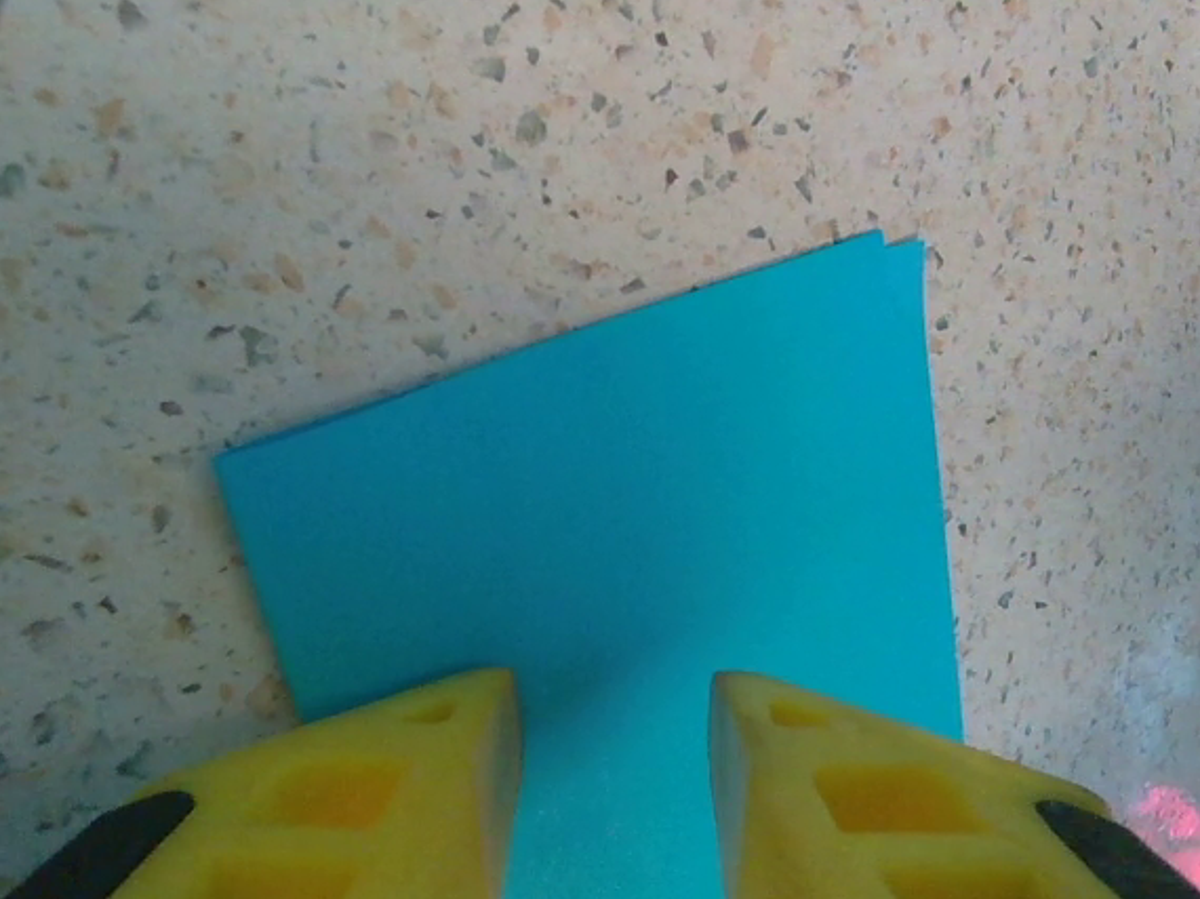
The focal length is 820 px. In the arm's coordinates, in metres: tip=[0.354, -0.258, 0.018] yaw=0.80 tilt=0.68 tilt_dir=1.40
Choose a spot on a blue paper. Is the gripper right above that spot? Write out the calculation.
Blue paper: at (685, 489)
Going straight down, the gripper lands at: (575, 691)
Gap right in the image ~ 0.017 m
Gap up in the image ~ 0.023 m
Image right, in the arm's axes = (cos(yaw), sin(yaw)) = (cos(0.80), sin(0.80)) = (0.697, 0.717)
Image up, in the arm's axes = (-sin(yaw), cos(yaw)) = (-0.717, 0.697)
Move = gap right * image right + gap up * image up = 0.017 * (0.697, 0.717) + 0.023 * (-0.717, 0.697) = (-0.005, 0.028) m
Goal = tip + move = (0.354, -0.258) + (-0.005, 0.028) = (0.349, -0.230) m
Distance to move = sqrt((-0.005)**2 + 0.028**2) = 0.028 m
Lined up (within 0.02 m)? 0.028 >= 0.02, so no
